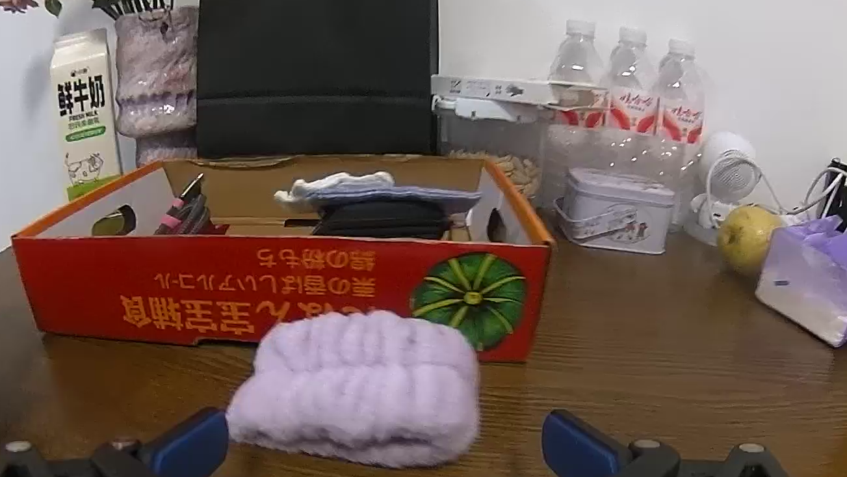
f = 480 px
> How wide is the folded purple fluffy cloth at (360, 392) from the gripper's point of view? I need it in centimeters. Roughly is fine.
It's about 6cm across.
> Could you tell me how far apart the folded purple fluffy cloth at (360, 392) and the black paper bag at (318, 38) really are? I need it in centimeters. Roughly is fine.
Around 38cm.
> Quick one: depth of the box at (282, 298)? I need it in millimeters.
Roughly 247mm.
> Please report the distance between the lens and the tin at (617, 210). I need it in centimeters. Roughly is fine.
Somewhere near 41cm.
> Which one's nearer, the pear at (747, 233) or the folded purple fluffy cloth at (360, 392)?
The folded purple fluffy cloth is the nearer one.
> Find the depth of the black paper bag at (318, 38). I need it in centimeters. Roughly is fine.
42cm or so.
